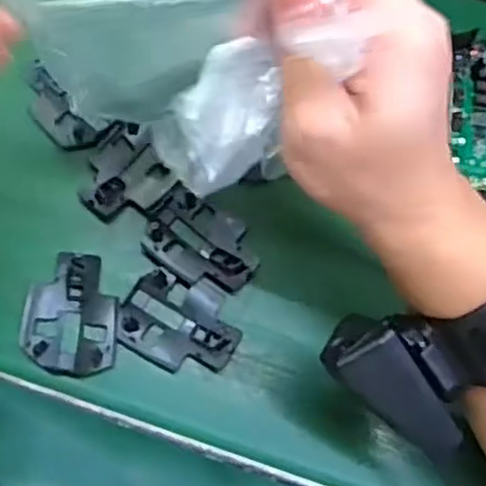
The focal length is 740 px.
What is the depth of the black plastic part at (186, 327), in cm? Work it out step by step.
Edges: (126, 297), (228, 364)
Real size ≈ 6.9 cm
Size in the image = sqrt((228 - 126)^2 + (364 - 297)^2) = 122 px
Depth = focal length * real size / size in the image = 740 * 6.9 / 122 = 41.9 cm
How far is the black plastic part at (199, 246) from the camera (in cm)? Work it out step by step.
Edges: (149, 213), (255, 274)
Real size ≈ 7.1 cm
Size in the image = sqrt((255 - 149)^2 + (274 - 213)^2) = 122 px
Depth = focal length * real size / size in the image = 740 * 7.1 / 122 = 43.1 cm
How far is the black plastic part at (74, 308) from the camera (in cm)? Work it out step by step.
Edges: (68, 252), (68, 377)
Real size ≈ 7.0 cm
Size in the image = 377 - 252 = 125 px
Depth = focal length * real size / size in the image = 740 * 7.0 / 125 = 41.4 cm
